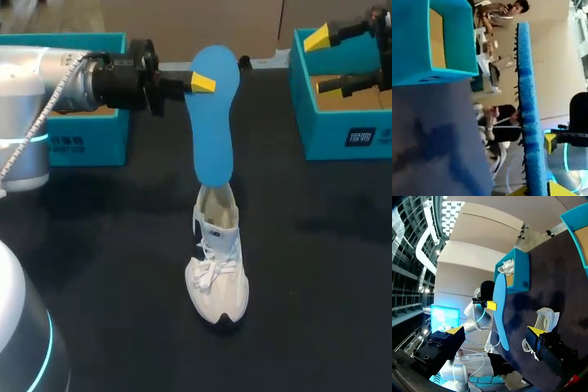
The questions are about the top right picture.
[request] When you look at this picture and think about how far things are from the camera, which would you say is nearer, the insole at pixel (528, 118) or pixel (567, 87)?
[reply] Pretty sure it's the insole at pixel (528, 118).
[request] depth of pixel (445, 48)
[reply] It's roughly 71 cm from the lens.
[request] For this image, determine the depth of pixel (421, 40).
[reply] Close to 34 cm.
